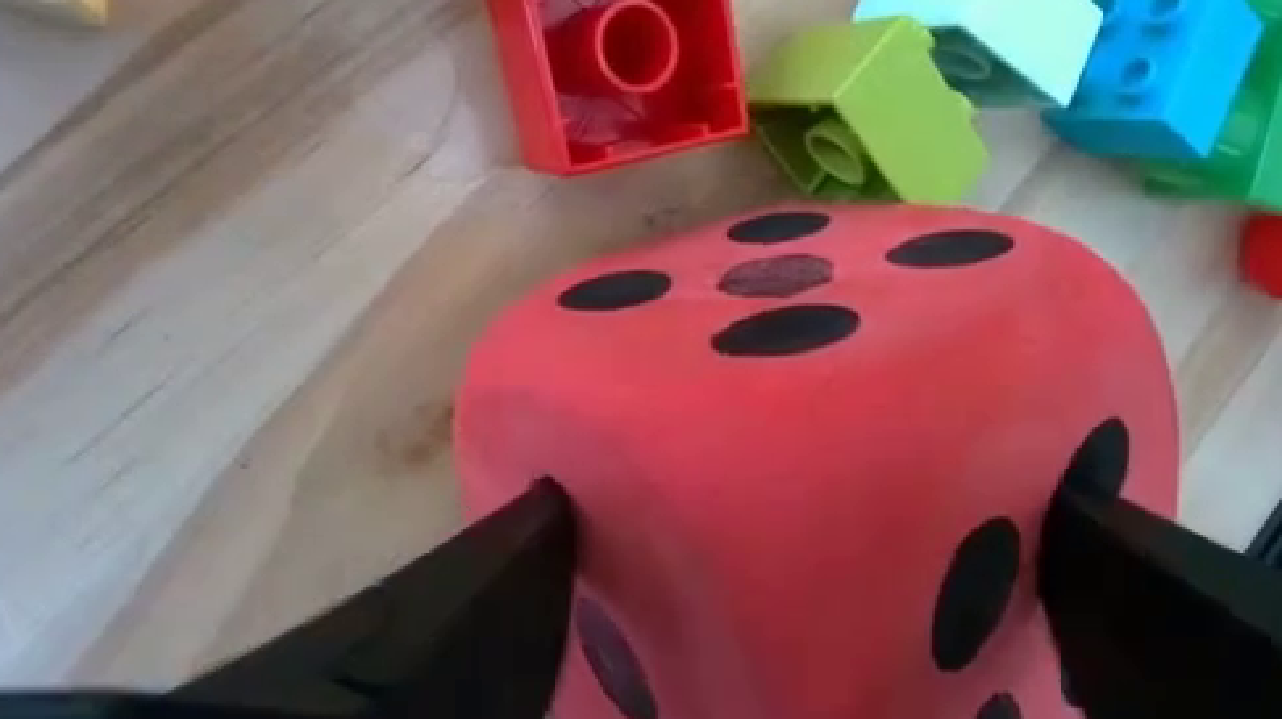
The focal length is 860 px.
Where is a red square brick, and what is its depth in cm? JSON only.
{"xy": [622, 43], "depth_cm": 12.9}
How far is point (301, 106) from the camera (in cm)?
12.3
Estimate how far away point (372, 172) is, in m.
0.130
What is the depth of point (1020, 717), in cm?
10.1
